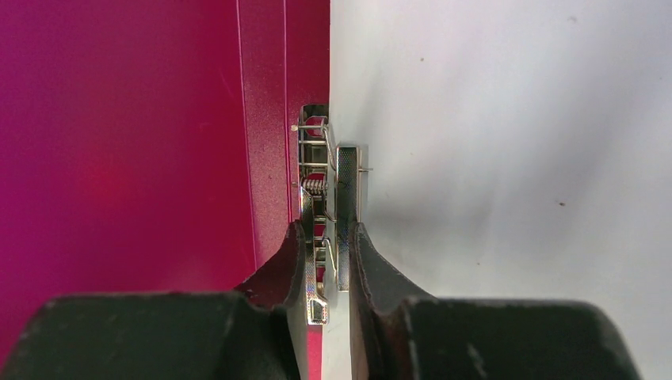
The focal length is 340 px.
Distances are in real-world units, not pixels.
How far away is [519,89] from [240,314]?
110mm

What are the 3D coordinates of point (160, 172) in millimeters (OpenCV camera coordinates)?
(-77, -8, 151)

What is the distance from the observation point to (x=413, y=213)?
141mm

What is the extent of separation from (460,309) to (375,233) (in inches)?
4.70

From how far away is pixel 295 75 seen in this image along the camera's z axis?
135mm

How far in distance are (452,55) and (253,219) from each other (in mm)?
105

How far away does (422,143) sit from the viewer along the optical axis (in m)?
0.13

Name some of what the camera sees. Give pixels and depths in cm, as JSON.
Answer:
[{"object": "red cover", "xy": [120, 158], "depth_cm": 15.1}, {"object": "metal clip", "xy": [325, 174], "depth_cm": 14.1}, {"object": "white sheet", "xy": [507, 158], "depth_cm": 11.7}]

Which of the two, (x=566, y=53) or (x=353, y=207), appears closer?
(x=566, y=53)

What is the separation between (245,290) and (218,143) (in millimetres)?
85

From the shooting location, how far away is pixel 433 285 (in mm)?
144

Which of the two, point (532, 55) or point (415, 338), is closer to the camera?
point (415, 338)

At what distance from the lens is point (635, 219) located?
100 millimetres

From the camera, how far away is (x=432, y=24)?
0.12 meters

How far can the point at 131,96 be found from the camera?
140 mm

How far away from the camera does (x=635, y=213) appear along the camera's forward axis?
3.91 inches

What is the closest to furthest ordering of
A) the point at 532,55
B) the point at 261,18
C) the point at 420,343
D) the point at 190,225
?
the point at 420,343, the point at 532,55, the point at 261,18, the point at 190,225

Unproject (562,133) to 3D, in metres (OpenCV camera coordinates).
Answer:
(0.071, -0.018, 0.105)
